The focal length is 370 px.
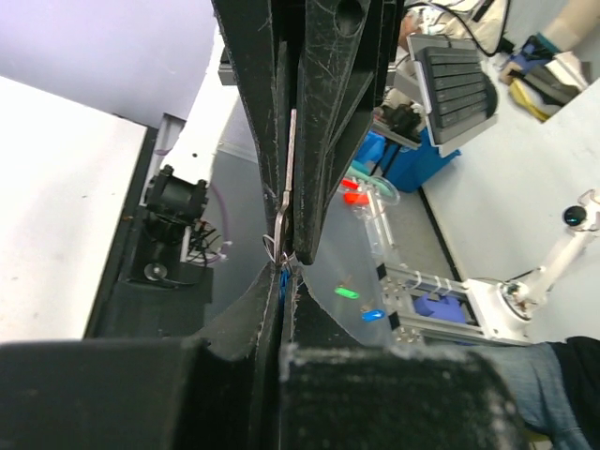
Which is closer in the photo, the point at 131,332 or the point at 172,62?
the point at 131,332

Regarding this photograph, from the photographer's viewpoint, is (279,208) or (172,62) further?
(172,62)

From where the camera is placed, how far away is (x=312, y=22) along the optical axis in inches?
4.14

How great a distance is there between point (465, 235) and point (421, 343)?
1962mm

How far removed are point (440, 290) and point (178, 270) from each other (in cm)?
60.4

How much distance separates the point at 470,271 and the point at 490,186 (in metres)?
0.574

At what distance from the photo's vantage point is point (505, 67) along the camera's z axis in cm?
251.1

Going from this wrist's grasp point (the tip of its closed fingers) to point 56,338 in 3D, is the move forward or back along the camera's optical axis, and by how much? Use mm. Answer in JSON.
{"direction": "forward", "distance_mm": 291}

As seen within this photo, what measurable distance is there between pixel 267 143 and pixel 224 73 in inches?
2.75

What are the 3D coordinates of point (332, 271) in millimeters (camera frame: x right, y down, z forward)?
(70, 86, 751)

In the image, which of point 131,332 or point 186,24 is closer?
point 131,332

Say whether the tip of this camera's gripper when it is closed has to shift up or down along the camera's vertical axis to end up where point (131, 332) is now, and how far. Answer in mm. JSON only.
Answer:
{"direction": "down", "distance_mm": 120}

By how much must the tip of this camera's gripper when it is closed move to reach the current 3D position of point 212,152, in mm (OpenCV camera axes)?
(-107, -117, 332)

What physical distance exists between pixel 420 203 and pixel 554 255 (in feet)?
6.939

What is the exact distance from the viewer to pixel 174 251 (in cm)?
57.9

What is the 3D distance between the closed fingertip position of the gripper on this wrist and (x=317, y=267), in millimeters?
589

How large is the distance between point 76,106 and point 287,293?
0.736m

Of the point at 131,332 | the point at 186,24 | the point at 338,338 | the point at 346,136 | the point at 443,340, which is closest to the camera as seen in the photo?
the point at 338,338

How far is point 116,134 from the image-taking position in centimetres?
68.0

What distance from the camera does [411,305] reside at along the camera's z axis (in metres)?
0.807

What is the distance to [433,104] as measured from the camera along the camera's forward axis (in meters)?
0.559

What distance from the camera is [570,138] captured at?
6.607ft

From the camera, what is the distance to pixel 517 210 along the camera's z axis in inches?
86.45

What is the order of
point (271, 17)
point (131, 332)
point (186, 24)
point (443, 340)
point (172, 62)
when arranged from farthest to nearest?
point (443, 340) → point (172, 62) → point (186, 24) → point (131, 332) → point (271, 17)

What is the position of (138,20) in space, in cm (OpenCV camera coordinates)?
(-27.3, -35.8, 62.4)

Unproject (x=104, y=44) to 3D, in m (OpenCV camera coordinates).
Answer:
(-0.344, -0.328, 0.648)

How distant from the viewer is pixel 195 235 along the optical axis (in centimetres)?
62.7
